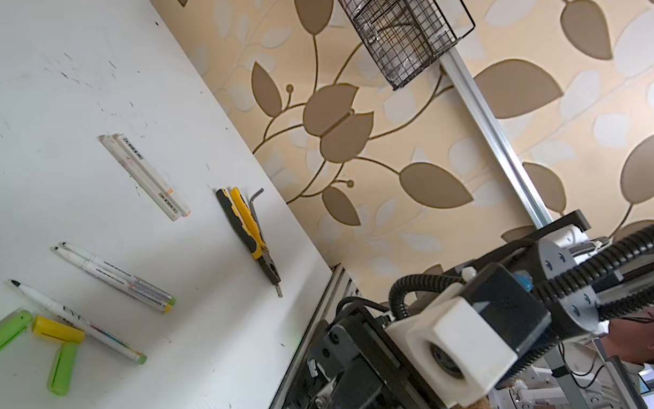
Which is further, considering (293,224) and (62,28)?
(293,224)

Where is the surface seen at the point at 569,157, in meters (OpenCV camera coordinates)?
(0.438, -0.076, 0.694)

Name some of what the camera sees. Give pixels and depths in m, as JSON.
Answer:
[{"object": "yellow cap", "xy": [58, 329], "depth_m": 0.294}]

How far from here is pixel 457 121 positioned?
0.73 meters

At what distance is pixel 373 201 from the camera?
81.0cm

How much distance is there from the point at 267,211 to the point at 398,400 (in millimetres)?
551

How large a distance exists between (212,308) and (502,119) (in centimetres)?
60.2

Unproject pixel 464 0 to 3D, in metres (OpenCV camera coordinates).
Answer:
(0.235, -0.327, 0.674)

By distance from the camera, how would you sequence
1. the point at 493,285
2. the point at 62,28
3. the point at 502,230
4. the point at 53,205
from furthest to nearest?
the point at 502,230 > the point at 62,28 > the point at 53,205 > the point at 493,285

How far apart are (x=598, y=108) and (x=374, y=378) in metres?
0.69

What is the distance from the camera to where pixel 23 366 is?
26.5cm

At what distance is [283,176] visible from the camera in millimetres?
847

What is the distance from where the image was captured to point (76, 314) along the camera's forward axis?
31.5cm

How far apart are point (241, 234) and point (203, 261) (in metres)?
0.11

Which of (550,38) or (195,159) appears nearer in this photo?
(195,159)

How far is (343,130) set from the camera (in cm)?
78.7

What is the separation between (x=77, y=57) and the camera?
0.50 meters

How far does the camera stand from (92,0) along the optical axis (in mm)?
591
